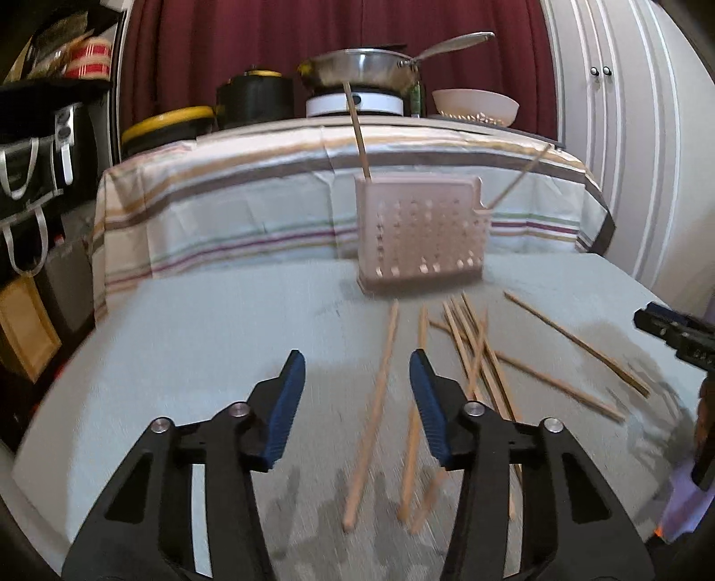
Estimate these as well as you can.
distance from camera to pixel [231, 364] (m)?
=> 0.243m
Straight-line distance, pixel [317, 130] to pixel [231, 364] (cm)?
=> 44.7cm
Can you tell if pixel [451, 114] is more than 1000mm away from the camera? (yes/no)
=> No
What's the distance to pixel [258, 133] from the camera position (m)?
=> 0.491m
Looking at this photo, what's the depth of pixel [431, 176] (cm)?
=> 36.0cm
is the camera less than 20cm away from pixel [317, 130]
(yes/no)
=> No
